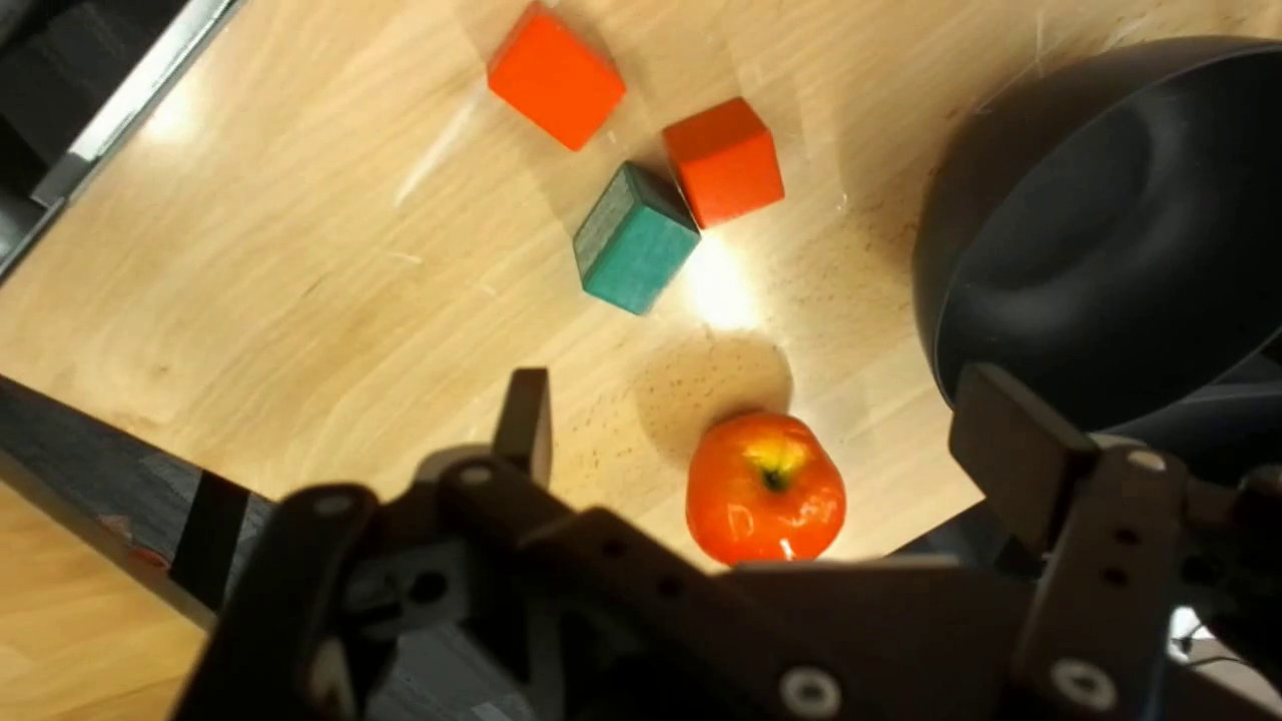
### If this image were displayed mirrored, would the part of the black bowl near [1097, 256] show up on the left or right half?
(1) right (2) left
(2) left

### Would the part of the black bowl near [1097, 256] survive a crop that discards the left half of the image?
(1) yes (2) no
(1) yes

